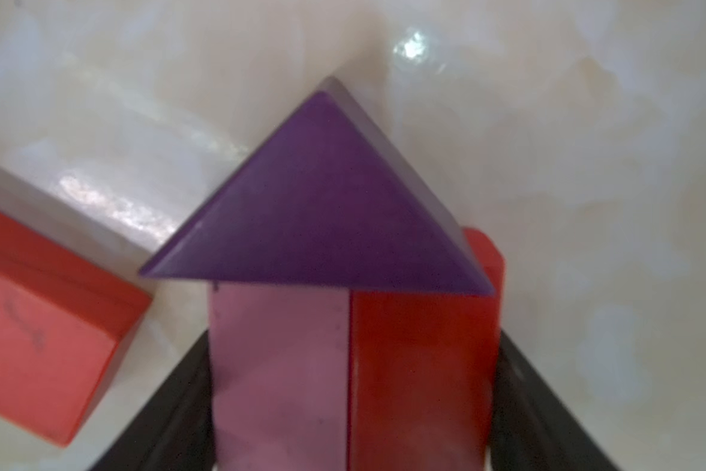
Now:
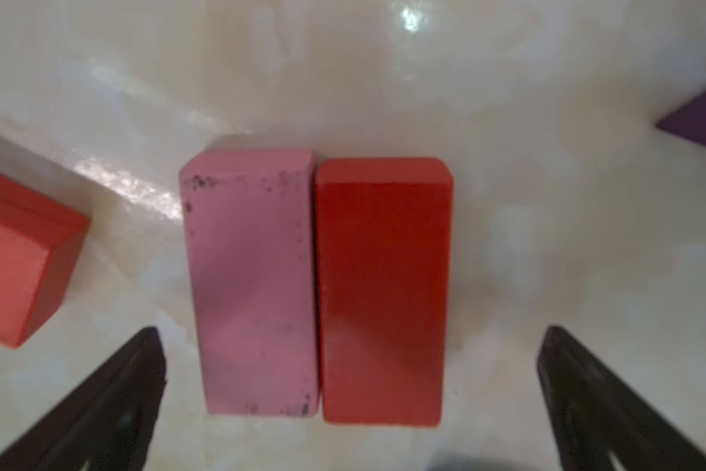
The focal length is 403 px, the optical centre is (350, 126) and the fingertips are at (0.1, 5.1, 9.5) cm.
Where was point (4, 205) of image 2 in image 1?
[65, 284]
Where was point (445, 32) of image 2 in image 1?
[555, 120]
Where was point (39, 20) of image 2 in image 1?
[121, 82]
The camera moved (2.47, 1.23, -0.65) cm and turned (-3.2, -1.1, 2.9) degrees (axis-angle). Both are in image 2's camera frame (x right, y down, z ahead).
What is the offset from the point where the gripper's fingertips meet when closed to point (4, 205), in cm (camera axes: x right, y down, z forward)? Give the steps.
In image 1: (65, 284)
Lens distortion: small
Without the rotation = (65, 284) rotated by (3.2, 1.1, -2.9) degrees = (90, 270)
Shift in x = 90 − 4 = 86 px
Pixels from centre = 90 − 350 = -260 px
Depth = (focal length × move right − pixels from centre × move ahead) ÷ shift = (403 × 2.47 − (-260) × (-0.65)) ÷ 86 = (995.41 − 169) ÷ 86 = 826.41 ÷ 86 = 9.6 cm
Right of the camera = (x − centre x) × depth ÷ focal length = (4 − 350) × 9.6 ÷ 403 = -8.2 cm
Down from the camera = (y − centre y) × depth ÷ focal length = (205 − 126) × 9.6 ÷ 403 = 1.9 cm
From the fingertips = (right, down, depth) − fingertips = (-8.2, 1.9, 9.6) − (0.1, 5.1, 9.5) = (-8.3, -3.2, 0.1) cm
Would the fingertips close on that exact spot? no
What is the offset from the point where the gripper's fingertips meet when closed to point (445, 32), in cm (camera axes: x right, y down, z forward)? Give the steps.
In image 1: (555, 120)
Lens distortion: small
Without the rotation = (555, 120) rotated by (3.2, 1.1, -2.9) degrees = (564, 87)
Shift in x = 564 − 445 = 119 px
Pixels from centre = 564 − 350 = 214 px
Depth = (focal length × move right − pixels from centre × move ahead) ÷ shift = (403 × 2.47 − 214 × (-0.65)) ÷ 119 = (995.41 − (-139.1)) ÷ 119 = 1134.51 ÷ 119 = 9.5 cm
Right of the camera = (x − centre x) × depth ÷ focal length = (445 − 350) × 9.5 ÷ 403 = 2.2 cm
Down from the camera = (y − centre y) × depth ÷ focal length = (32 − 126) × 9.5 ÷ 403 = -2.2 cm
From the fingertips = (right, down, depth) − fingertips = (2.2, -2.2, 9.5) − (0.1, 5.1, 9.5) = (2.1, -7.3, 0.0) cm
Would the fingertips close on that exact spot? no
